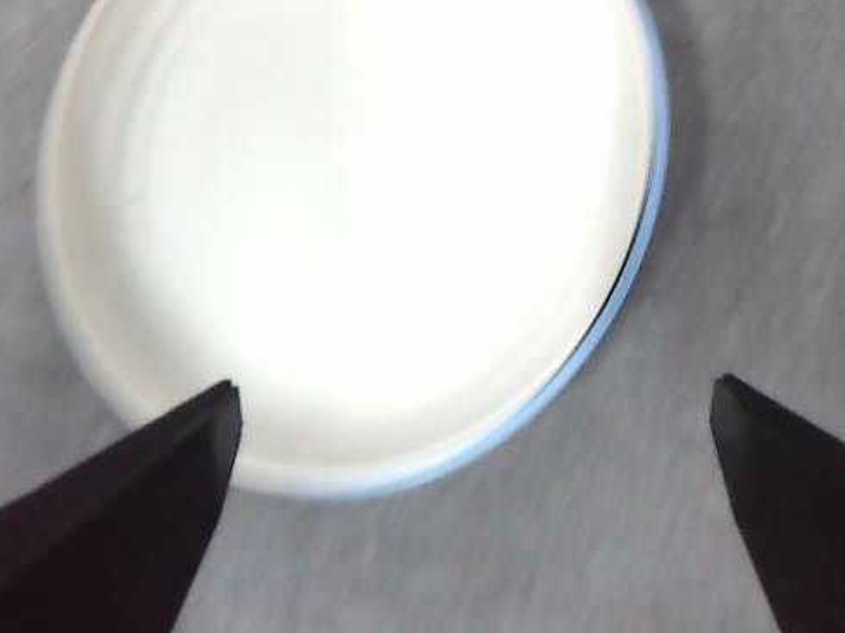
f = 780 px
The forward offset of the white plate at 352,149 from the gripper's fingertips along the tool axis is 0.157 m.
Seen from the wrist camera, the white plate at 352,149 is offset from the fingertips by 0.044 m to the left.
